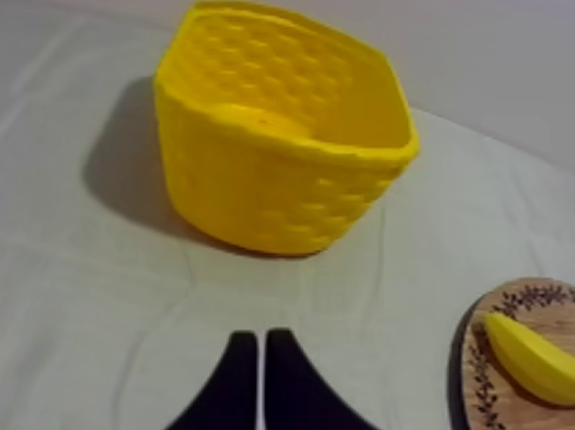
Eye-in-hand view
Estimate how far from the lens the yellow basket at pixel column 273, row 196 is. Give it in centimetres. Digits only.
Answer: 34.7
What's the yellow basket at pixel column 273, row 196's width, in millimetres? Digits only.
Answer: 172
